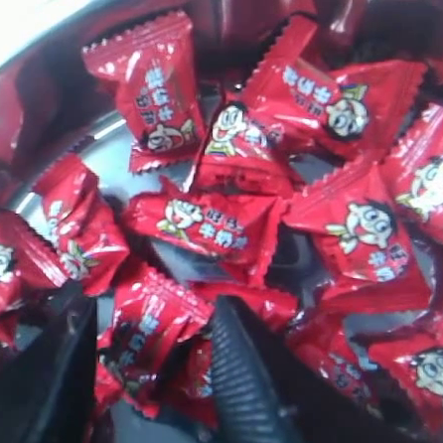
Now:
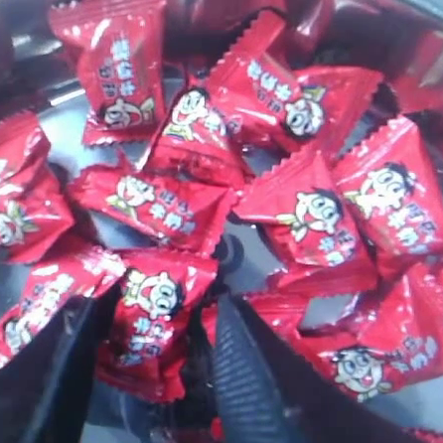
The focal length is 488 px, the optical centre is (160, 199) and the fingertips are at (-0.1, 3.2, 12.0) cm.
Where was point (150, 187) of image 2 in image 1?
[197, 207]
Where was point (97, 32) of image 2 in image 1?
[130, 64]
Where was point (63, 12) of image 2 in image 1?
[95, 51]
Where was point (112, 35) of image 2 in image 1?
[145, 65]
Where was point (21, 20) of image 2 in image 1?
[60, 64]
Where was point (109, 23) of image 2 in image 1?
[140, 54]
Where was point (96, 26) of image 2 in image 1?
[129, 59]
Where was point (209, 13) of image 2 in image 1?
[238, 27]
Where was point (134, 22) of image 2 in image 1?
[164, 49]
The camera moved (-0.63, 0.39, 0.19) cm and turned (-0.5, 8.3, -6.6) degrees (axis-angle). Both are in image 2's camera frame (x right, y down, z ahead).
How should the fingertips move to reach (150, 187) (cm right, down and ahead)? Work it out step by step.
In image 1: (197, 207)
Lens distortion: small
With the camera's turn undone = (197, 207) rotated by (0.5, -8.3, 6.6) degrees = (125, 203)
Parallax in x = 125 − 150 = -25 px
Pixels from centre = 125 − 160 = -35 px
Depth = (focal length × move right − pixels from centre × move ahead) / parallax = (488 × (-0.63) − (-35) × 0.19) / (-25) = (-307.44 − (-6.65)) / (-25) = -300.79 / (-25) = 12.0 cm
Right of the camera = (x − centre x) × depth / focal length = (150 − 160) × 12.0 / 488 = -0.2 cm
Down from the camera = (y − centre y) × depth / focal length = (187 − 199) × 12.0 / 488 = -0.3 cm
From the fingertips = (right, down, depth) − fingertips = (-0.2, -0.3, 12.0) − (-0.1, 3.2, 12.0) = (-0.1, -3.5, 0.0) cm
Between the fingers? no
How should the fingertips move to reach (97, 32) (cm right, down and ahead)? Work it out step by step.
In image 1: (130, 64)
Lens distortion: small
With the camera's turn undone = (130, 64) rotated by (0.5, -8.3, 6.6) degrees = (74, 50)
Parallax in x = 74 − 97 = -23 px
Pixels from centre = 74 − 160 = -86 px
Depth = (focal length × move right − pixels from centre × move ahead) / parallax = (488 × (-0.63) − (-86) × 0.19) / (-23) = (-307.44 − (-16.34)) / (-23) = -291.1 / (-23) = 12.7 cm
Right of the camera = (x − centre x) × depth / focal length = (97 − 160) × 12.7 / 488 = -1.6 cm
Down from the camera = (y − centre y) × depth / focal length = (32 − 199) × 12.7 / 488 = -4.3 cm
From the fingertips = (right, down, depth) − fingertips = (-1.6, -4.3, 12.7) − (-0.1, 3.2, 12.0) = (-1.5, -7.5, 0.7) cm
Between the fingers? no
